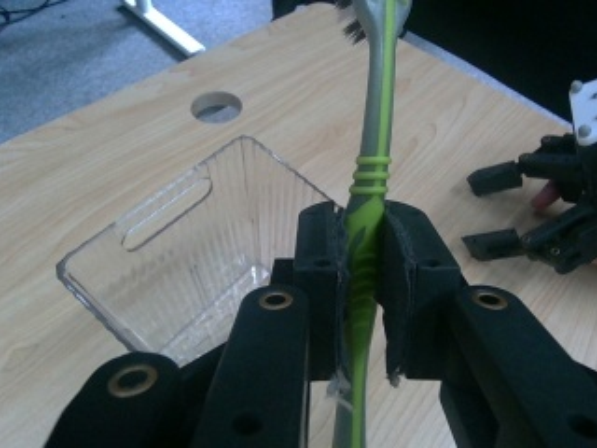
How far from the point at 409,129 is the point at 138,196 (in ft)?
0.849

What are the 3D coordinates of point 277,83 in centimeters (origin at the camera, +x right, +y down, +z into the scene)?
(-2.2, -15.0, 43.4)

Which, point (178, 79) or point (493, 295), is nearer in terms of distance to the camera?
point (493, 295)

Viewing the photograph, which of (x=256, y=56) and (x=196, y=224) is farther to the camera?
(x=256, y=56)

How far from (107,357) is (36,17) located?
5.619 ft

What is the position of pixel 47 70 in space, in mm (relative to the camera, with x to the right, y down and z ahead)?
(-804, -495, 1340)

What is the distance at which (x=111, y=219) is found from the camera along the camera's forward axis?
0.323m

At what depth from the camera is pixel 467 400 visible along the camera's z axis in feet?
0.227

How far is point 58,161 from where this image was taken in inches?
14.03

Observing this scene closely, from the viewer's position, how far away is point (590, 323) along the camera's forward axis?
28.3 centimetres

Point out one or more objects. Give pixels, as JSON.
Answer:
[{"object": "clear box", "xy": [196, 232]}]

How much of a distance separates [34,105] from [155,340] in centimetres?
127.8

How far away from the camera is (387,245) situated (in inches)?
3.73

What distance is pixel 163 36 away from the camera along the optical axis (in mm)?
1437

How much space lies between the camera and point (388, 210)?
10.0 cm

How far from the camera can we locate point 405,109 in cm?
41.8

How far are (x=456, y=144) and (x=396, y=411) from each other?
10.22 inches

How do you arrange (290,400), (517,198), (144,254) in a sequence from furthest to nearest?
1. (517,198)
2. (144,254)
3. (290,400)
